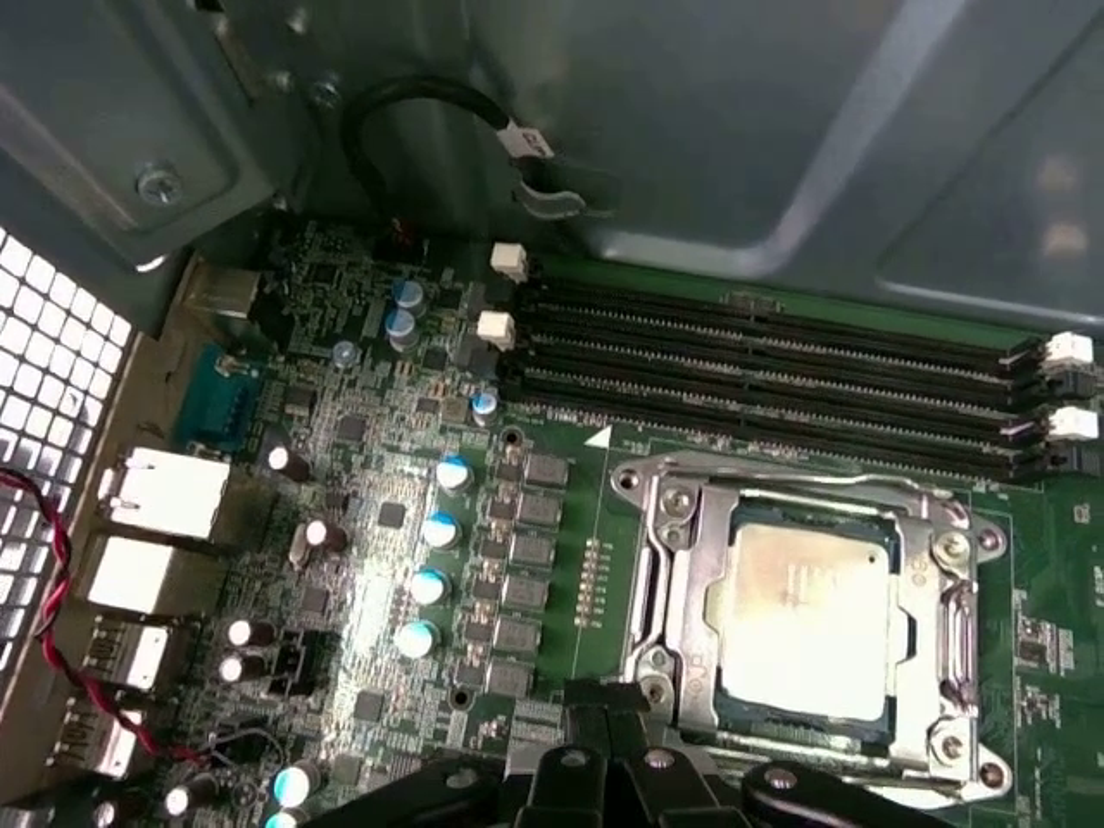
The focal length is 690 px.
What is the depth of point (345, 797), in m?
0.157
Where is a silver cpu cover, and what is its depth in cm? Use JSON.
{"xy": [806, 602], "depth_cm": 16.3}
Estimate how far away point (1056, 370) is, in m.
0.174
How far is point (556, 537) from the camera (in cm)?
17.5
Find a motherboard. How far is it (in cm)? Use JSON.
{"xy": [461, 456], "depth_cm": 18.1}
